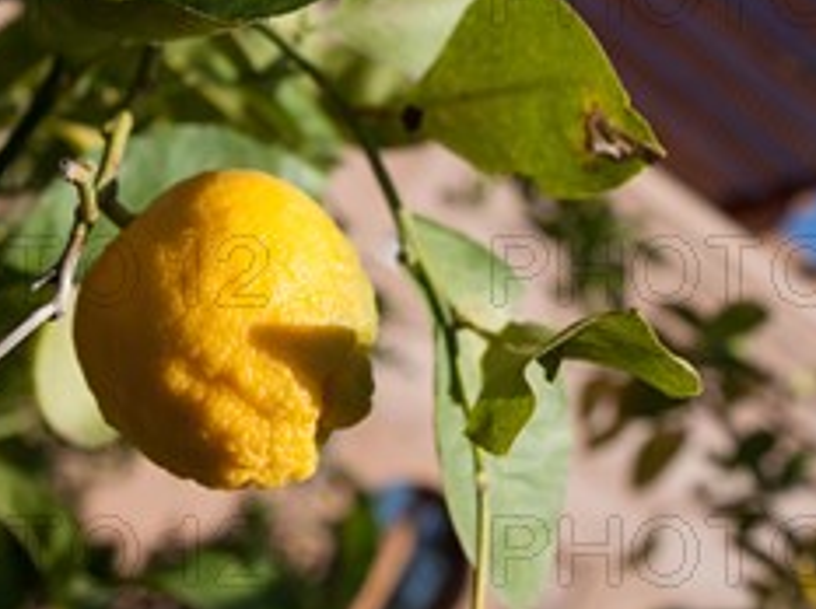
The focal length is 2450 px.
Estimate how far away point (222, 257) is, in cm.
53.9
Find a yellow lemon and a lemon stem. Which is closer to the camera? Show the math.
Yellow lemon: at (229, 330), depth ≈ 54.5 cm
Lemon stem: at (443, 320), depth ≈ 60.0 cm
Depths: 54.5 < 60.0
Closer to the camera: yellow lemon
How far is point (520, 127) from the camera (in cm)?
62.2
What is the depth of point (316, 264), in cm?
56.2
